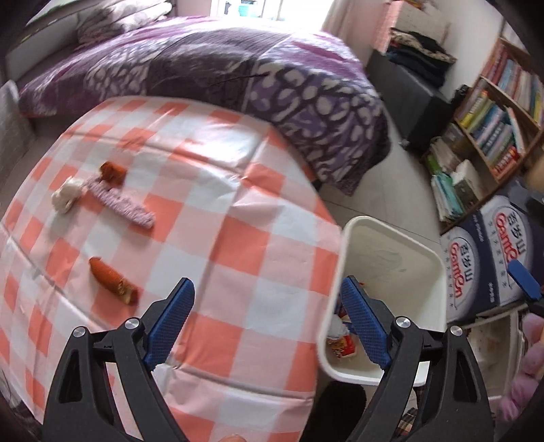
1. How much greater is the camera distance to the spot at pixel (x=308, y=88) than to the spot at pixel (x=250, y=300)?
Around 0.138m.
2. whether the spot at pixel (x=238, y=222) is farther from the viewer than the spot at pixel (x=400, y=255)
No.
3. How far back from the lens is the spot at pixel (x=317, y=215)?
Around 0.297m.
4. What is the depth value of the spot at pixel (x=119, y=256)?
Around 0.196m.
5. How far is the spot at pixel (x=295, y=192) from where the picture was taken?
Around 0.302m.
